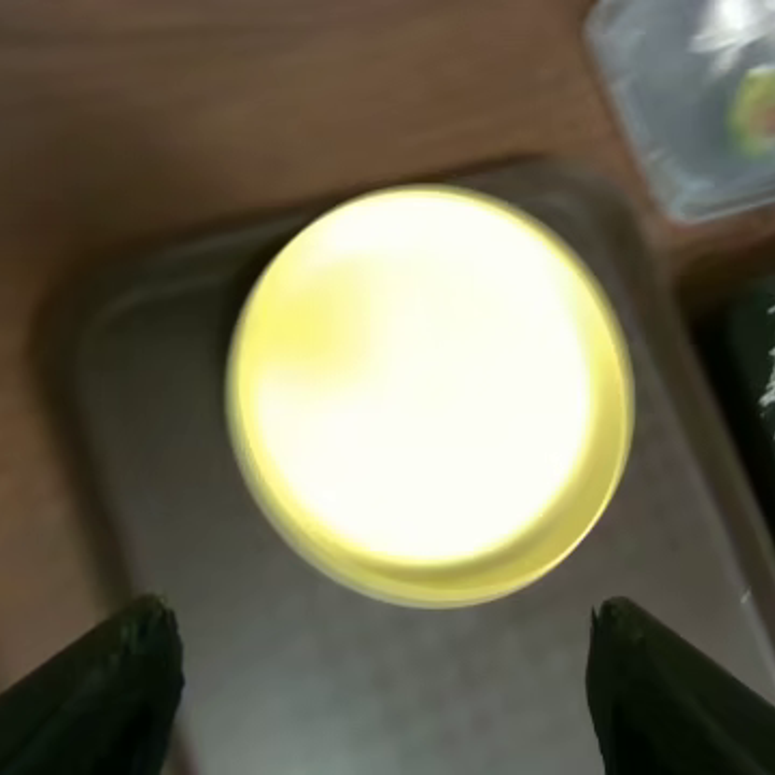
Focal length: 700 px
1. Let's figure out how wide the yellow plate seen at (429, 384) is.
0.192 m.
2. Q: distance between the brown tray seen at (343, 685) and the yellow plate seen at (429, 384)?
0.139 m.
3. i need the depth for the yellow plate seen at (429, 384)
0.334 m.
